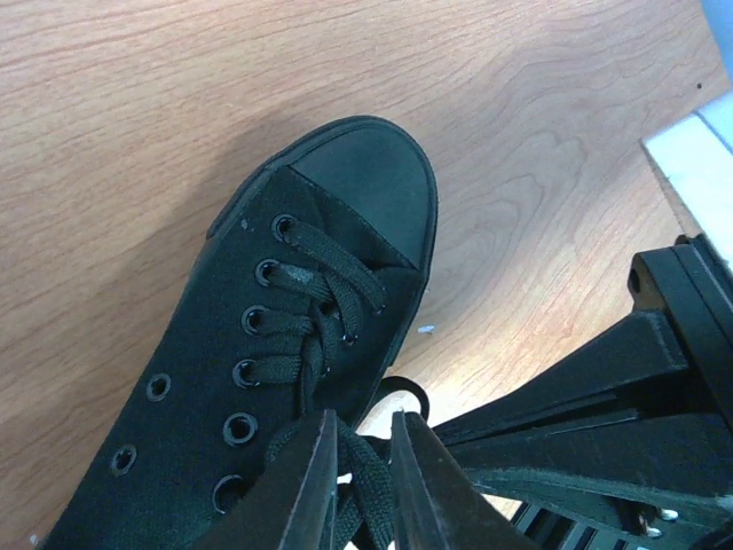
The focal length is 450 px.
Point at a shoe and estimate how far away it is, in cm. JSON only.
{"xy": [291, 320], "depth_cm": 14.2}
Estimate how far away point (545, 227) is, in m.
0.285
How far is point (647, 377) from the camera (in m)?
0.113
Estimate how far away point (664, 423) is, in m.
0.105
